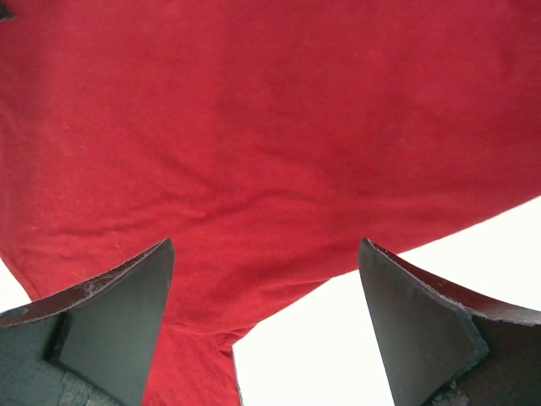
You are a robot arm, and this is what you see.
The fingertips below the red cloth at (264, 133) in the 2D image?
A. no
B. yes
B.

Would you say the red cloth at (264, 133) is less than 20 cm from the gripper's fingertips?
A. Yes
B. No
A.

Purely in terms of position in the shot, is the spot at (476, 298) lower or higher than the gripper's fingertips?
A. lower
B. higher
A.

